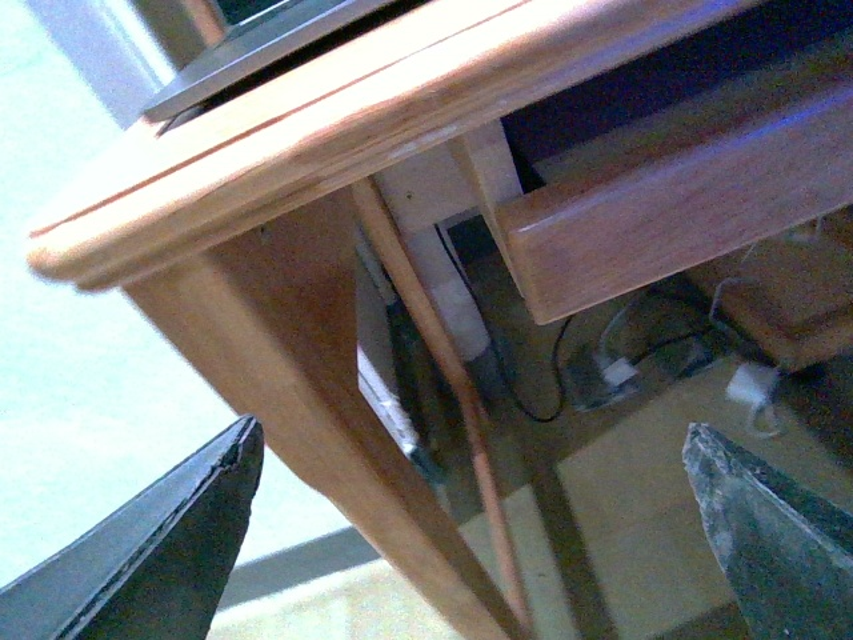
the desk leg at 259,310 fingertip range - 12.3 cm.
